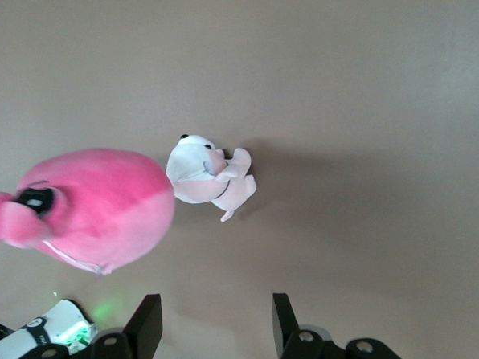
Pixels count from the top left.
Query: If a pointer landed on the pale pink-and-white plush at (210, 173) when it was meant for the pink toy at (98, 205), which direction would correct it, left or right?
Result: left
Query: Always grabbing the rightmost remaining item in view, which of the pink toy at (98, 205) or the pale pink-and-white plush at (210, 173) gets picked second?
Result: the pink toy
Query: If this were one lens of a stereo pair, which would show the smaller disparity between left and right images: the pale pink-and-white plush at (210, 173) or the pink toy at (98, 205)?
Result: the pale pink-and-white plush
